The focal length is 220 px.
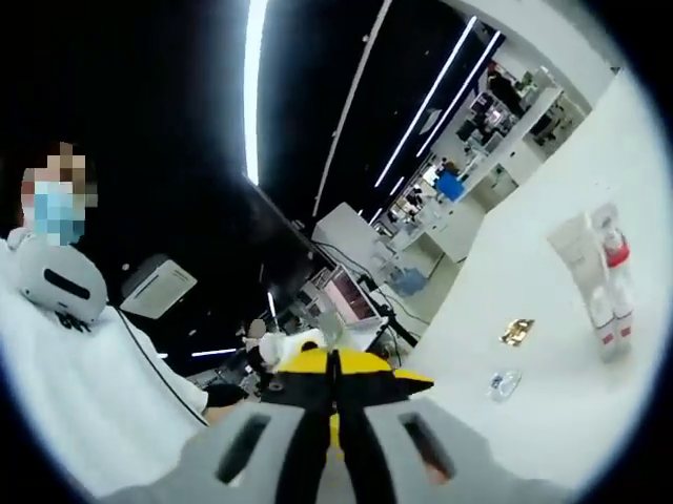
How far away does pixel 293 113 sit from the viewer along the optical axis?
2.21m

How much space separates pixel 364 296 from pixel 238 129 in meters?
2.04

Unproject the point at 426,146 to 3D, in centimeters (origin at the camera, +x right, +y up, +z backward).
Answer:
(243.6, 278.5, -502.9)

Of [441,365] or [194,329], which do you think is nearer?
[441,365]

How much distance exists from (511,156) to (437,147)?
12.268 feet

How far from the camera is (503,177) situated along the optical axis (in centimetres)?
325.7

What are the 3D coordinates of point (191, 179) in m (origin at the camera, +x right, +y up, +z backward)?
(-1.477, 0.748, -1.852)

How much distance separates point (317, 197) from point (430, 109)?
3458 millimetres

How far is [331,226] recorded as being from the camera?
5017 millimetres

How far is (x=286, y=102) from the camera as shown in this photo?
6.550 feet

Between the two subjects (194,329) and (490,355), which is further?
(194,329)

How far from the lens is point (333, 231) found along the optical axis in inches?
195.19

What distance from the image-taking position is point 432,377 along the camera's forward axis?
426 mm

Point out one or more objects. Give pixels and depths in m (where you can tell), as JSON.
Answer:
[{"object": "small clear wrapper", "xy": [503, 383]}, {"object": "gold square packet", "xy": [516, 331], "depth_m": 0.296}]

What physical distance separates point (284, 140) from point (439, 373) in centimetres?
282.7

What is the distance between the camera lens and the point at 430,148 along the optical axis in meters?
4.95

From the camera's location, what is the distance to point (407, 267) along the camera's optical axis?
3765 mm

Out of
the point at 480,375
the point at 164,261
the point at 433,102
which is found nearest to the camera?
the point at 480,375
